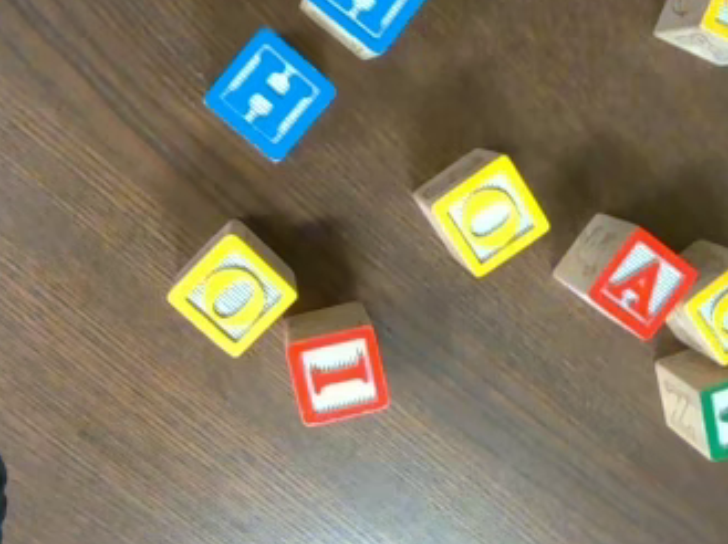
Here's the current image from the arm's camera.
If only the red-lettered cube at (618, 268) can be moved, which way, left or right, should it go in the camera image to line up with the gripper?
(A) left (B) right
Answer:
A
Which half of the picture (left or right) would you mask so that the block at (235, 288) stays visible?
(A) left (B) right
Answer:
B
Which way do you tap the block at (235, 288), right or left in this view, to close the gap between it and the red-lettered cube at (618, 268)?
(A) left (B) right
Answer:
B
